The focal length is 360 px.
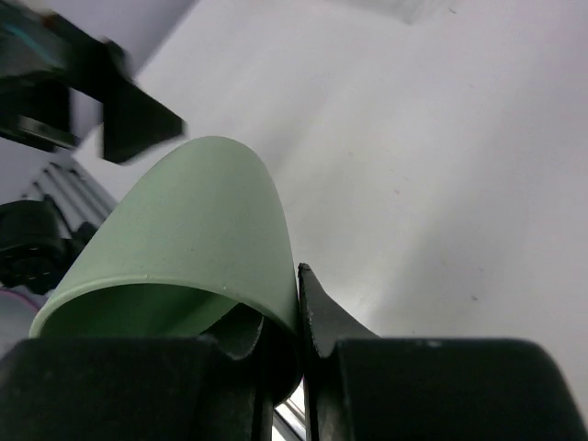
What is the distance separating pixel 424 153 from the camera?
1.134 feet

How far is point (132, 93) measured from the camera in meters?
0.241

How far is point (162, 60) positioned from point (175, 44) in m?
0.033

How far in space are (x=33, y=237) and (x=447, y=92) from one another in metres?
0.450

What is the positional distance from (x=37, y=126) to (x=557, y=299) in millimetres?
389

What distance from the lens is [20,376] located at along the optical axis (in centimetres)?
3.2

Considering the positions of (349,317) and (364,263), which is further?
(364,263)

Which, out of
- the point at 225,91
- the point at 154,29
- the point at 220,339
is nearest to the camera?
the point at 220,339

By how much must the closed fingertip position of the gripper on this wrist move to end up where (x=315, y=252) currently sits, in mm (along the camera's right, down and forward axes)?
(25, 10, 206)

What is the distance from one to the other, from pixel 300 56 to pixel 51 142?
12.42 inches

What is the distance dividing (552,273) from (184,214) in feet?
0.945

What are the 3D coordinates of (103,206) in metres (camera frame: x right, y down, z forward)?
(-0.271, -0.022, 0.511)

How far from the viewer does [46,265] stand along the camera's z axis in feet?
1.276

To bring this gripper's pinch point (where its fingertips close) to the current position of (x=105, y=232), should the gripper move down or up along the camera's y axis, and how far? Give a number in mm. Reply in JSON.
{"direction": "up", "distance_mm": 17}

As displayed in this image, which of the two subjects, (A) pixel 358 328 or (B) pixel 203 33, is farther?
(B) pixel 203 33

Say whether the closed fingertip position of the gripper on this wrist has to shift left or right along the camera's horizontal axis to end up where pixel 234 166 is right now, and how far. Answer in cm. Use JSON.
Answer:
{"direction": "left", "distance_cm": 2.1}

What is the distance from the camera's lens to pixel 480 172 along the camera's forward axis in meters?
0.318

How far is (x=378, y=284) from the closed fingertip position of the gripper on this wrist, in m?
0.192

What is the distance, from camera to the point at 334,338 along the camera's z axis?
2.98 inches

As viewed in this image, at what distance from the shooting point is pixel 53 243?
38.8 centimetres

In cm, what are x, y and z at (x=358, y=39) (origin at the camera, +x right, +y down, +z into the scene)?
(8.0, -21.9, 42.8)

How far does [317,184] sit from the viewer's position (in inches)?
14.98

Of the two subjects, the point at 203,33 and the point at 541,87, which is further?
the point at 203,33

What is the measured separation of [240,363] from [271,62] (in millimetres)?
487

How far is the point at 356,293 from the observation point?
32.5 cm

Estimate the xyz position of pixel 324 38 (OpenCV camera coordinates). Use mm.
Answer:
(41, -231, 450)

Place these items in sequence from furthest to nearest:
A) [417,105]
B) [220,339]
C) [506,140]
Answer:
[417,105] → [506,140] → [220,339]
